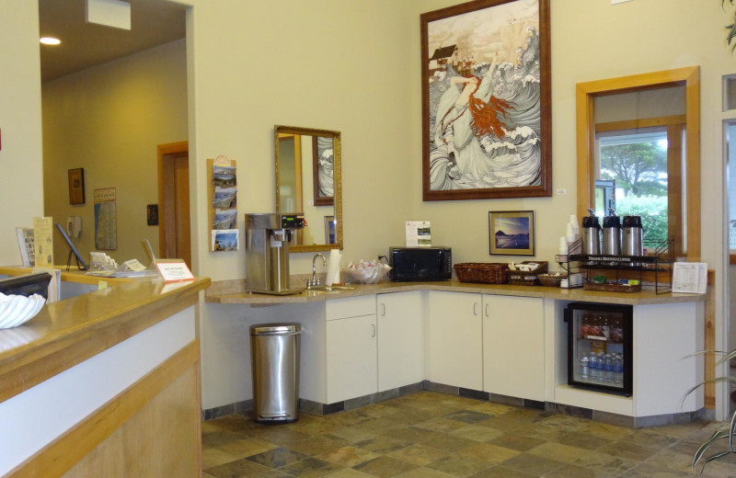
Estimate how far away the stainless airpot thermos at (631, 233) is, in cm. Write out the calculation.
Edge pixels: (632, 215), (631, 256)
Real span parallel to the image plane ~ 28.9 cm
Span in pixels = sqrt((632 - 631)**2 + (256 - 215)**2) = 41 px
Focal length ~ 680 px
Depth = focal length * real span / span in pixels = 680 * 28.9 / 41 = 479.3 cm
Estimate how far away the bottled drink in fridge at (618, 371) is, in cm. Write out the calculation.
Edge pixels: (618, 354), (618, 387)
Real span parallel to the image plane ~ 22.5 cm
Span in pixels = 387 - 354 = 33 px
Depth = focal length * real span / span in pixels = 680 * 22.5 / 33 = 463.6 cm
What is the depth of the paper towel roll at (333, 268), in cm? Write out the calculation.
Edge pixels: (334, 249), (332, 285)
Real span parallel to the image plane ~ 28.5 cm
Span in pixels = sqrt((334 - 332)**2 + (285 - 249)**2) = 36 px
Depth = focal length * real span / span in pixels = 680 * 28.5 / 36 = 538.3 cm
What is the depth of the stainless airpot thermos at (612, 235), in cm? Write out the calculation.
Edge pixels: (611, 209), (611, 255)
Real span parallel to the image plane ~ 33.2 cm
Span in pixels = 255 - 209 = 46 px
Depth = focal length * real span / span in pixels = 680 * 33.2 / 46 = 490.8 cm
